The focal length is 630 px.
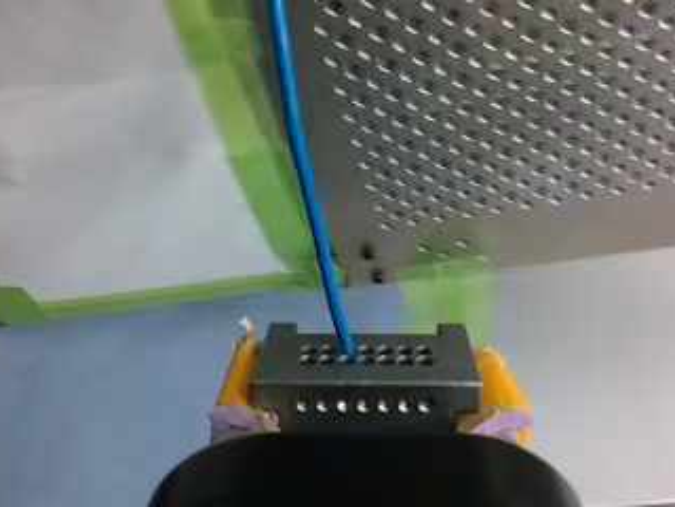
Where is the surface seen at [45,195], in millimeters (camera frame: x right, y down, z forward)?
(-216, -43, 482)

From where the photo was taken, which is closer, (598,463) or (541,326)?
(541,326)

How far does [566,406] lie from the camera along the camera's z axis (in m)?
0.732

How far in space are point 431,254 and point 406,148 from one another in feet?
0.343

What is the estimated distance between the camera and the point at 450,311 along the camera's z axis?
50.9cm

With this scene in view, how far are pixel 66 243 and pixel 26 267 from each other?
5.8cm

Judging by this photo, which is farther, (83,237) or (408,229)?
(83,237)

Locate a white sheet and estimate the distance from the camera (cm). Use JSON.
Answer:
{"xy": [45, 136], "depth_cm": 44.0}

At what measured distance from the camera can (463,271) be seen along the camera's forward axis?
1.644 ft

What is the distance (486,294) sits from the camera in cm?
51.1

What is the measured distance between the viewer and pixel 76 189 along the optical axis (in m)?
0.472

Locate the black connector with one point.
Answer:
[363,374]

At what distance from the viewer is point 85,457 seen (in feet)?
2.341

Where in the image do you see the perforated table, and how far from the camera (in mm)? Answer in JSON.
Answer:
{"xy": [562, 104], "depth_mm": 380}

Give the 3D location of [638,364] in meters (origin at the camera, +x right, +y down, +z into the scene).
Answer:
(0.340, 0.125, 0.708)

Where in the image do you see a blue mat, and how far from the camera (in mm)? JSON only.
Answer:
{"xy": [89, 421], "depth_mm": 698}

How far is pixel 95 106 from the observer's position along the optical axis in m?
0.413

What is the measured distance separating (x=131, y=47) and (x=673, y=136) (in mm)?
331

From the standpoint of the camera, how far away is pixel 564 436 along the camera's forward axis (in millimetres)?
743

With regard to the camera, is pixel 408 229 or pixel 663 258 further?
pixel 663 258

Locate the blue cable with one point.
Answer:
(302, 159)

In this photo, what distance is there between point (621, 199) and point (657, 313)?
0.311 meters
